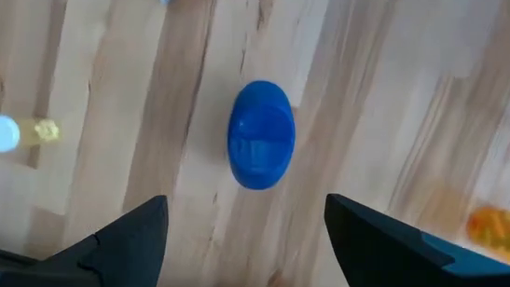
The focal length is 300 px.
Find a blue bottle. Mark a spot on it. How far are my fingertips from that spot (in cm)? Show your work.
Where the fingertips would meet: pixel (252, 207), depth ≈ 10.9 cm
Blue bottle: pixel (262, 134), depth ≈ 17.6 cm
Forward = object depth - fingertip depth = 17.6 - 10.9 = 6.7 cm
Right of the fingertips ≈ 1.2 cm
Down from the fingertips ≈ -3.1 cm
Distance = √(forward² + right² + down²) = √(6.7² + 1.2² + (-3.1)²) = 7.5 cm
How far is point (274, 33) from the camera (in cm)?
25.6
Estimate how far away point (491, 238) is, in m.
0.256
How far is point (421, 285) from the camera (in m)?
0.063
